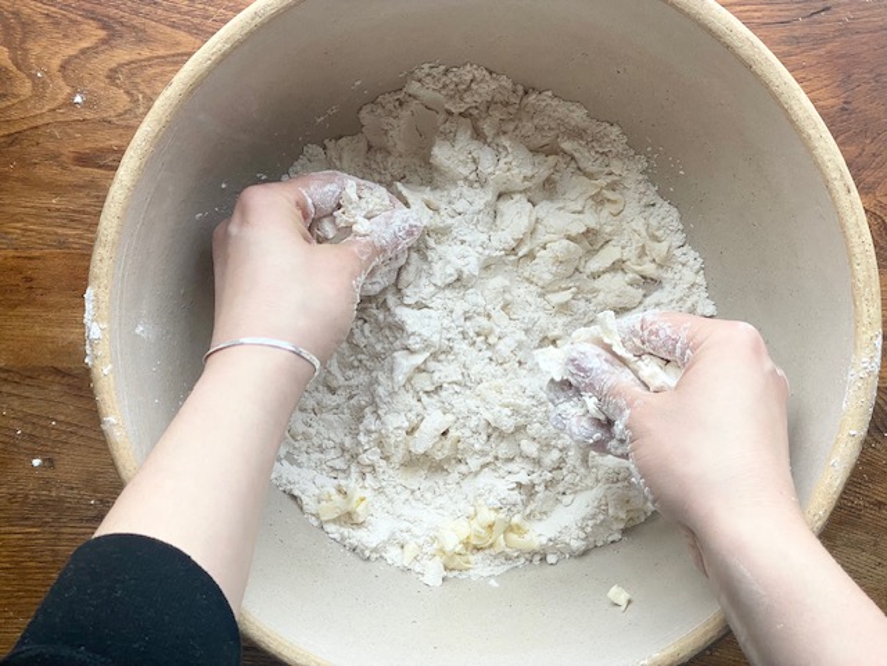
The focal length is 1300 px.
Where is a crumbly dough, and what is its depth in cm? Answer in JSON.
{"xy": [478, 328], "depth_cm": 71.8}
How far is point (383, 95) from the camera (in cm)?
73.5
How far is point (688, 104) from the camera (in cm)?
69.3
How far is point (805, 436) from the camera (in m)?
0.647
